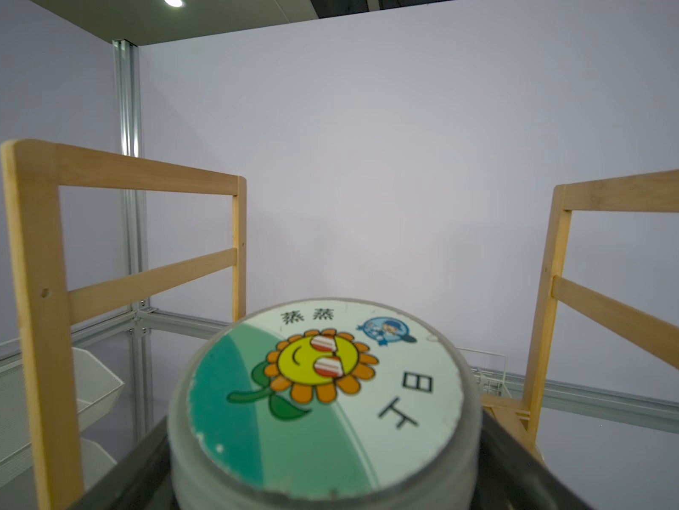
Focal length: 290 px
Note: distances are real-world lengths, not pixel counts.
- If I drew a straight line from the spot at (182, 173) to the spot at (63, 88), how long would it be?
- 464 mm
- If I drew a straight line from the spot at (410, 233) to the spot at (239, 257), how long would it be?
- 290 mm
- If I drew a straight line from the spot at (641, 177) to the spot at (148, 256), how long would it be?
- 770 mm
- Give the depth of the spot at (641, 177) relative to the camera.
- 196 mm
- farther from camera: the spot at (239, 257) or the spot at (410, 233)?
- The spot at (410, 233)
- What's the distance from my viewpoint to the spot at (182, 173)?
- 242 mm
